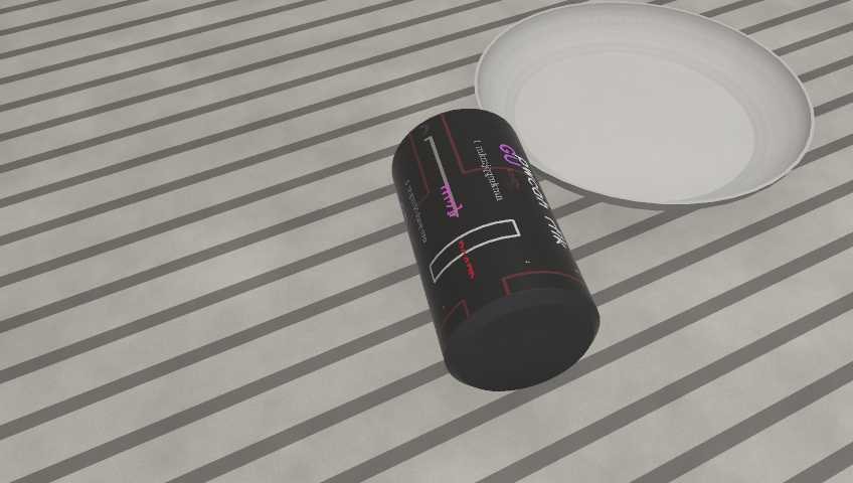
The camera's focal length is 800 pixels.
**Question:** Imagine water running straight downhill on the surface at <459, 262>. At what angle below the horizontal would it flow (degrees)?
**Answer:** 40

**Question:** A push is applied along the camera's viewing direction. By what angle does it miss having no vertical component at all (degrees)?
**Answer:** 47

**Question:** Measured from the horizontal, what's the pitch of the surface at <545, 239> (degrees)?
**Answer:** 28

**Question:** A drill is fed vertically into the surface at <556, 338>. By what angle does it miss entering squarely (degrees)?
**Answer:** 90

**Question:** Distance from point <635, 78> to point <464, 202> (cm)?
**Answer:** 21.7

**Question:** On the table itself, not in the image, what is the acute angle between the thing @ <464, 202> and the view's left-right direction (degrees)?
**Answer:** 78

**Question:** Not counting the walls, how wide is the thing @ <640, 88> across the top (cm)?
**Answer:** 18.6

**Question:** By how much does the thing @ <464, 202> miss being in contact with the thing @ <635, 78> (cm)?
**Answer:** 0.5

